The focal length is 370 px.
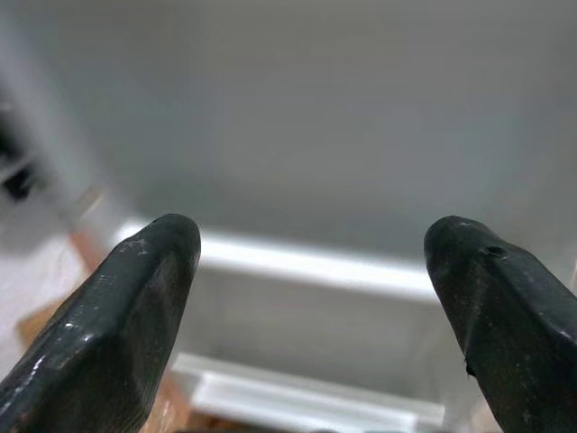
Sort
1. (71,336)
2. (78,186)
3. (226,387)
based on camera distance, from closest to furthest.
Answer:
(71,336) → (78,186) → (226,387)

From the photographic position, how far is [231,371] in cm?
49.8

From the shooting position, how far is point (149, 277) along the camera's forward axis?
67 mm

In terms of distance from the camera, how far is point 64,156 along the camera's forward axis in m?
0.265

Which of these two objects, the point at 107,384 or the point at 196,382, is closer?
the point at 107,384

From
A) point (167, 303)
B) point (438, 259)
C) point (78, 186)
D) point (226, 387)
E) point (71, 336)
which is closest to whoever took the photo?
point (71, 336)

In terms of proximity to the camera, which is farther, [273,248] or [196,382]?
[196,382]

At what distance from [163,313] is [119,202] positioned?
0.280 m

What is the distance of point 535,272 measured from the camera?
0.067 m

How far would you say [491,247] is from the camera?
3.02 inches

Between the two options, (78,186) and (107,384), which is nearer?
(107,384)

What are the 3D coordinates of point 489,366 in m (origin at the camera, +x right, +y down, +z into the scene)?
(0.039, 0.030, 0.071)

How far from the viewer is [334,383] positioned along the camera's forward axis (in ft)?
1.607

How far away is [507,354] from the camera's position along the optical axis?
0.066 m

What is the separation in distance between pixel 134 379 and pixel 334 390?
480 mm

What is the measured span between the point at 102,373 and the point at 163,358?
2.1cm

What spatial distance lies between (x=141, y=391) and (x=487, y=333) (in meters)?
0.068

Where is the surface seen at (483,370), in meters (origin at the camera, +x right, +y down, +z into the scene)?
(0.039, 0.032, 0.073)

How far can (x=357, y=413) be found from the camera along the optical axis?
48.6 cm

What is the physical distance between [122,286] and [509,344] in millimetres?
70

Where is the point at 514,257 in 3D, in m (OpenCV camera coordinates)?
(0.044, 0.009, 0.072)

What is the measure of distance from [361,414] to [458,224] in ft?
1.556

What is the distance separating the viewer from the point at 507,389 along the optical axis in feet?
0.219
